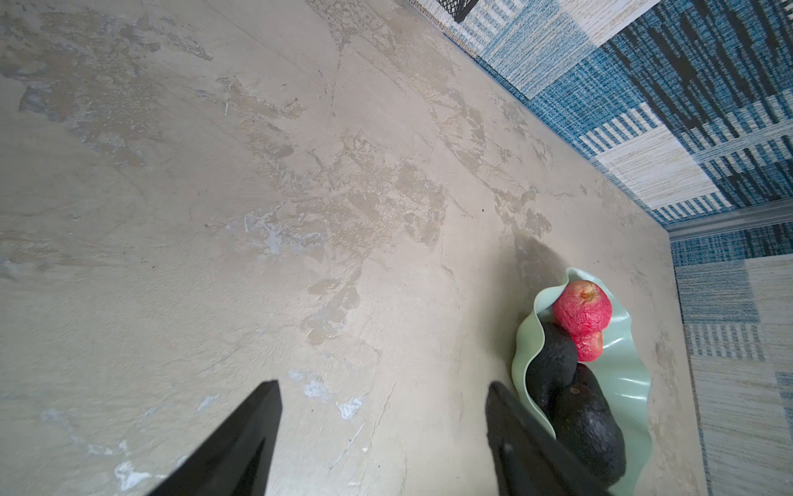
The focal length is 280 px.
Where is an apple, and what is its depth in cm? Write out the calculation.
Location: (581, 306)
Endpoints: (564, 327), (602, 290)
Span in the image = √((602 − 564)² + (327 − 290)²) = 53 px
Actual span ≈ 5.6 cm
Depth = focal length × actual span ÷ span in the image = 280 × 5.6 ÷ 53 = 29.6 cm
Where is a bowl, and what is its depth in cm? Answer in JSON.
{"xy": [622, 366], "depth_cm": 36.9}
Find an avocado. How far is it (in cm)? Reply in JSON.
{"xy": [552, 366], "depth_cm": 29.8}
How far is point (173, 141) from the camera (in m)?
0.213
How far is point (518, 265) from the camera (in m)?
0.379
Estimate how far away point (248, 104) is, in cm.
24.8
